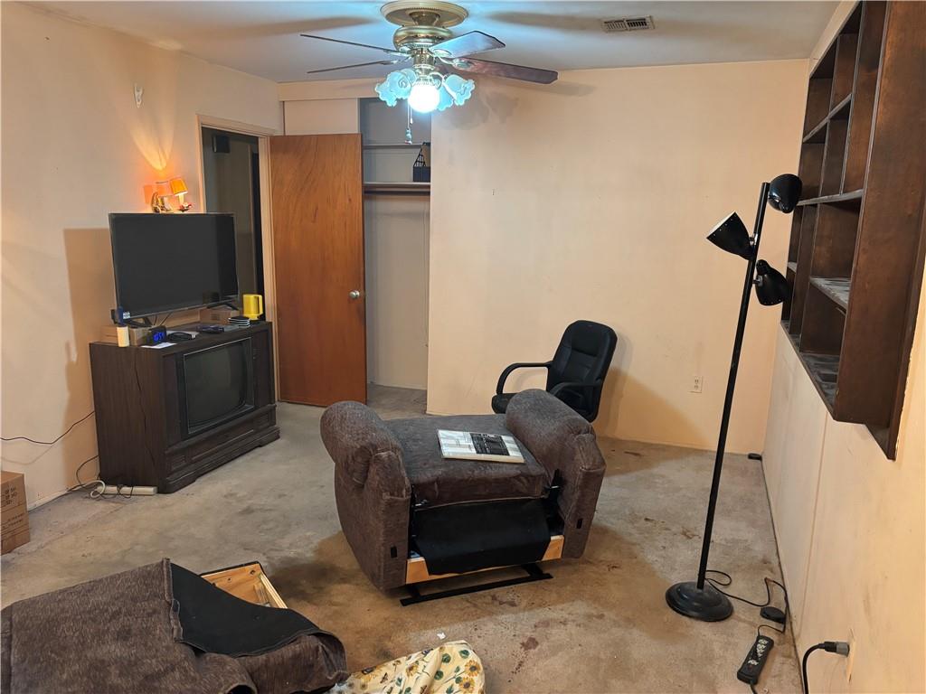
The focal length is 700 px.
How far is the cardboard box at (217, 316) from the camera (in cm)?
447.6
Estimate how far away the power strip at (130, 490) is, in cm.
369.4
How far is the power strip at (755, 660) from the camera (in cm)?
238.8
